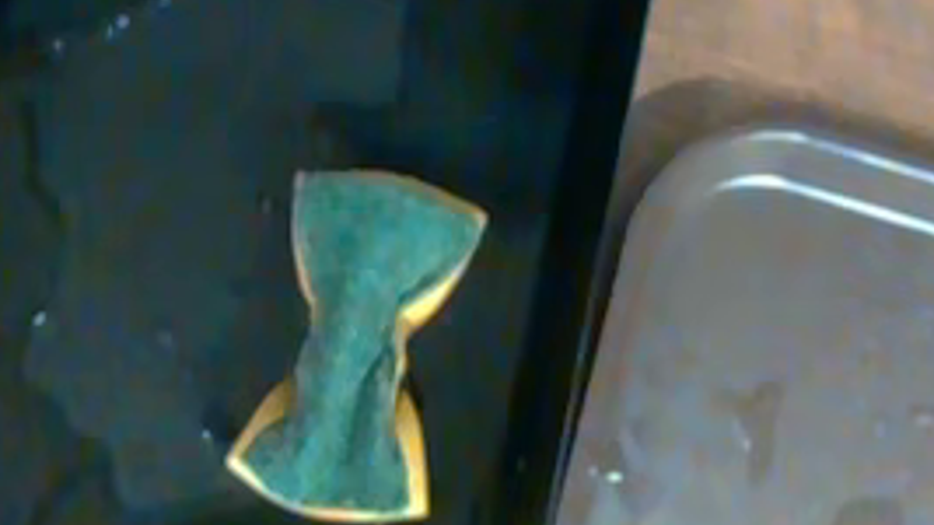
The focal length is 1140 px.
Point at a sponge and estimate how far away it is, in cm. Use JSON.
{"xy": [330, 453], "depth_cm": 30.0}
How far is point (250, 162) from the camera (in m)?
0.336
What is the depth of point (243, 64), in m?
0.340
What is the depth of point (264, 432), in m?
0.305
